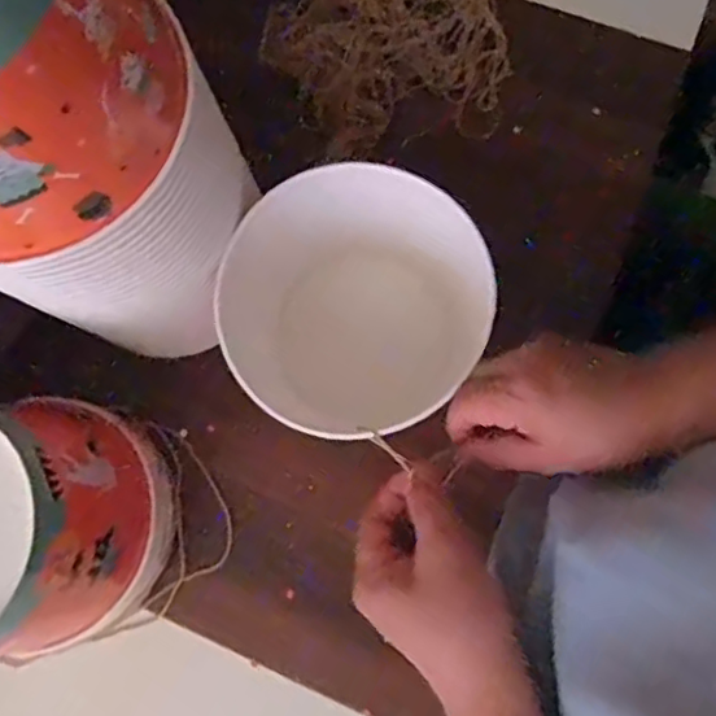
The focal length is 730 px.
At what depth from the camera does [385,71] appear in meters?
0.57

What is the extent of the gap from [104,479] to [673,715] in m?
0.33

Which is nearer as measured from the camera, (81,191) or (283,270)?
(81,191)

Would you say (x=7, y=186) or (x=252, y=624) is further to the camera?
(x=252, y=624)

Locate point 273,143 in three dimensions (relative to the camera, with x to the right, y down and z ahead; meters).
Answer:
(-0.069, -0.176, 0.575)

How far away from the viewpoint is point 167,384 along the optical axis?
556mm

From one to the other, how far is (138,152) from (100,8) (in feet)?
0.22

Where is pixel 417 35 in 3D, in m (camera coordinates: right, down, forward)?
(0.049, -0.268, 0.576)

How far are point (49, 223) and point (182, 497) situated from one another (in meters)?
0.29

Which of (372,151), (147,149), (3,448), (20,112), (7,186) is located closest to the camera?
(20,112)

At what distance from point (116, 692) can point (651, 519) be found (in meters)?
0.39

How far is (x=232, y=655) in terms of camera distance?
0.54 meters

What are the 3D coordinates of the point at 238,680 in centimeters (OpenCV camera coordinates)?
(-8.4, 22.0, 53.6)

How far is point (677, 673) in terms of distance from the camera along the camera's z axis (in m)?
0.27

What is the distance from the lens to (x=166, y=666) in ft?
1.75

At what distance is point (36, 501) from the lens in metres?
0.38

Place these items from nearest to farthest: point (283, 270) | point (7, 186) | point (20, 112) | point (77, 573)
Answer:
point (20, 112)
point (7, 186)
point (77, 573)
point (283, 270)

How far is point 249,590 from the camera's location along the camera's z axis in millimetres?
529

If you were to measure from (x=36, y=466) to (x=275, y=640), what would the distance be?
0.723 feet

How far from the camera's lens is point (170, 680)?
1.744ft

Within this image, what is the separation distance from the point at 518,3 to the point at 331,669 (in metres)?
0.54

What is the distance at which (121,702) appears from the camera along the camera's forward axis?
20.89 inches
